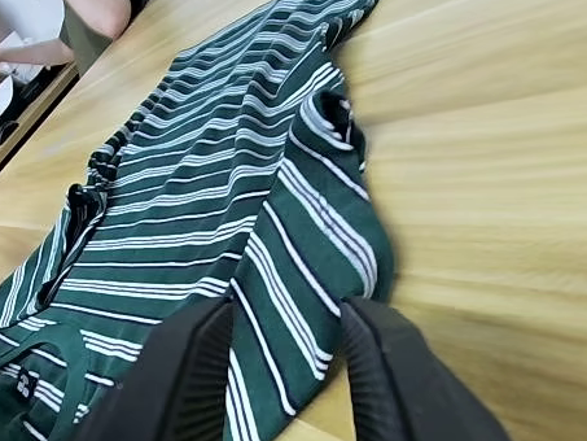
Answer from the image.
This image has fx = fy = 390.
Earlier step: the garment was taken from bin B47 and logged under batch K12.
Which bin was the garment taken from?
The garment was taken from bin B47.
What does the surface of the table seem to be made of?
It seems to be made of wood, or something with a wood-grain look.
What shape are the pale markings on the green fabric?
Long, thin stripes
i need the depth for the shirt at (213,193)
24.3 cm
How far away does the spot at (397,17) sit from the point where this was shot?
23.7 cm
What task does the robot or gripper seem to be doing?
Folding or straightening a garment
